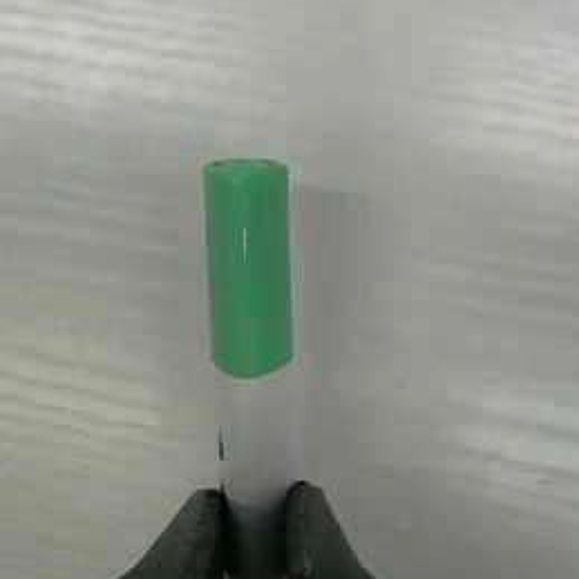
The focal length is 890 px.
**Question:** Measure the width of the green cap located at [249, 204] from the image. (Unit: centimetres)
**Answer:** 1.1 centimetres

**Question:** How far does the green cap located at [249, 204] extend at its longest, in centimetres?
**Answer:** 3.1 centimetres

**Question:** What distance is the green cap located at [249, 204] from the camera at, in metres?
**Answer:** 0.121 metres

